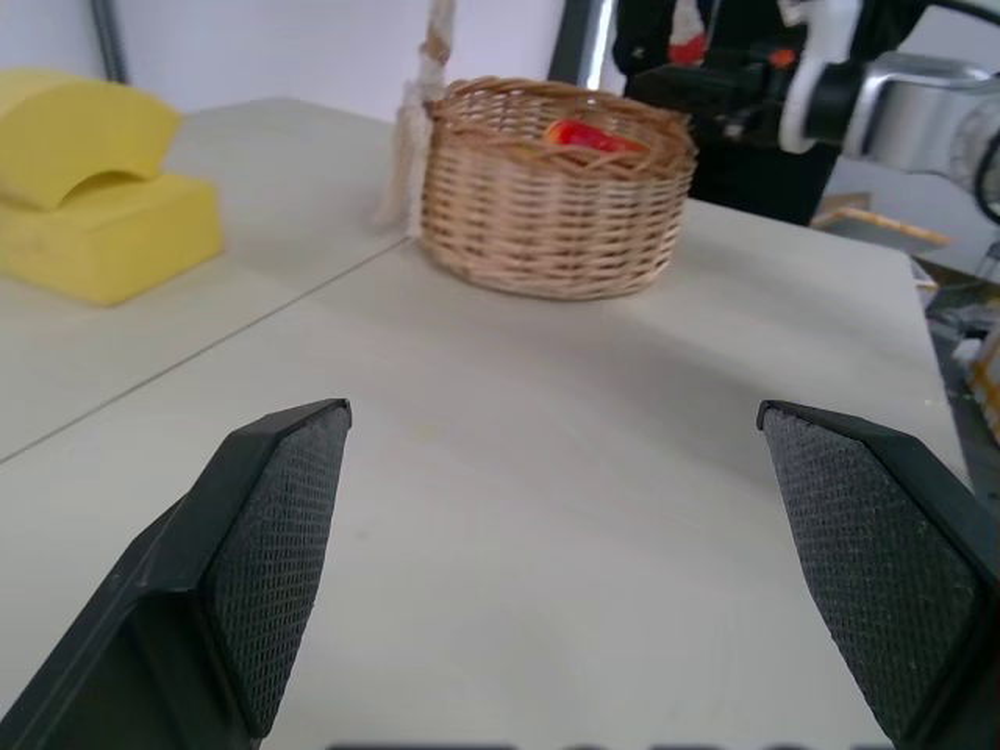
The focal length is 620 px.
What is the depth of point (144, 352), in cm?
31.9
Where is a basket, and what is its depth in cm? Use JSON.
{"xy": [553, 186], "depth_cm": 37.8}
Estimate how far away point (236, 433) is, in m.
0.079
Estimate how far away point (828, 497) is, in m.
0.083
